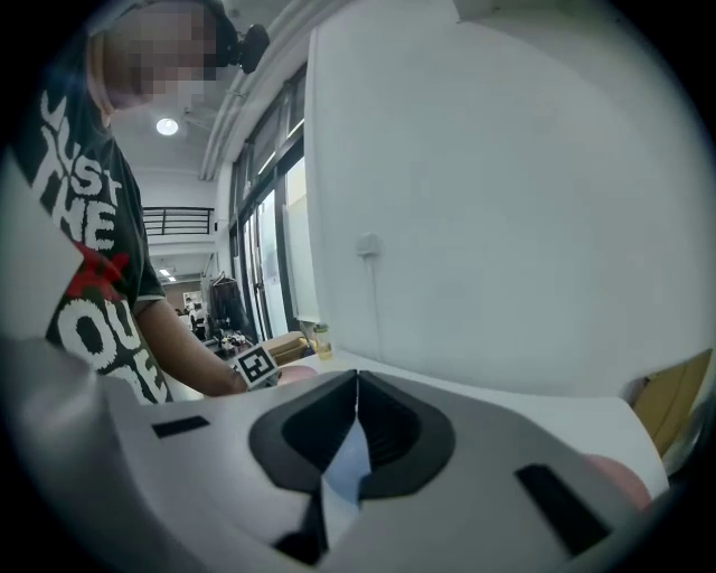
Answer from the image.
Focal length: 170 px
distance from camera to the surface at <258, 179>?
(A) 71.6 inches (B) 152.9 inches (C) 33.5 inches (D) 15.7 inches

A

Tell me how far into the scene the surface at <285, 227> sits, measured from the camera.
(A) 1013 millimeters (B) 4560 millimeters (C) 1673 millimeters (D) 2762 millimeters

C

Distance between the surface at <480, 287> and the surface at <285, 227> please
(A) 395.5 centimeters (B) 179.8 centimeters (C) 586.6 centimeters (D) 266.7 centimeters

B

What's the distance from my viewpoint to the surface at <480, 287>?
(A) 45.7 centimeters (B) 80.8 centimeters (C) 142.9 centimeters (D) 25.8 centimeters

A

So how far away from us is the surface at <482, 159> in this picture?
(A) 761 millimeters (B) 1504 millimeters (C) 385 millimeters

C

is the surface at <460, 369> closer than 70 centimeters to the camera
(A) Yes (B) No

A

